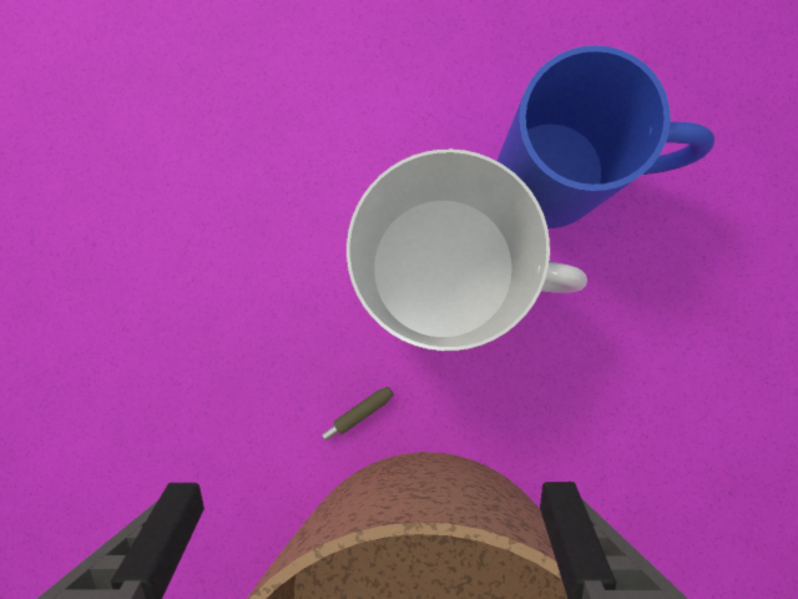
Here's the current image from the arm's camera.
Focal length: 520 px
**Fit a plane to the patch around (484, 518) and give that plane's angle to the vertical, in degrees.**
Approximately 0°

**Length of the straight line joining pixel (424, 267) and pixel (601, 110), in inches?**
Approximately 5.3 in

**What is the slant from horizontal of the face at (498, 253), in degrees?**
Approximately 0°

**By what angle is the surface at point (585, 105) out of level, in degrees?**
Approximately 90°

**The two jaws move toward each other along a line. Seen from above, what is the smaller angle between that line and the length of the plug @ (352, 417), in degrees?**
Approximately 35°

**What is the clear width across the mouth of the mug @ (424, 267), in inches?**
Approximately 3.7 in

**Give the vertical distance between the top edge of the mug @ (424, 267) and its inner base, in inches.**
Approximately 3.3 in

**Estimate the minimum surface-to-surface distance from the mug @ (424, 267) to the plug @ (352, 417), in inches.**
Approximately 1.4 in

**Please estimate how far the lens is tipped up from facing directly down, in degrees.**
Approximately 4°

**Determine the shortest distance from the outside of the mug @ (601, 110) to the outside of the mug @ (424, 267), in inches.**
Approximately 0.3 in

